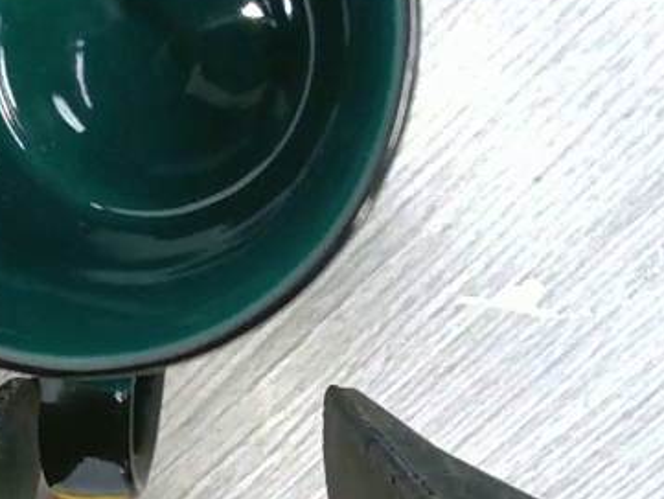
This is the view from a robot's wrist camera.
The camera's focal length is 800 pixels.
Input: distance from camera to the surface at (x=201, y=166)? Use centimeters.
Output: roughly 17.0 centimeters
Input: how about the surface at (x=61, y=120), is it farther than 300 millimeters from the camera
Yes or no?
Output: no
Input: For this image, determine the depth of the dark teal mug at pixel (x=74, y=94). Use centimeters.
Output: roughly 16.4 centimeters
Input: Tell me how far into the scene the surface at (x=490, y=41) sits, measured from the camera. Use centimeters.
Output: roughly 19.1 centimeters
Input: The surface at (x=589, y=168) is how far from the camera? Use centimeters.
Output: roughly 20.0 centimeters
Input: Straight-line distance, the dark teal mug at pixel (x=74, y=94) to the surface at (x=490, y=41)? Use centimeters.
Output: roughly 9.4 centimeters
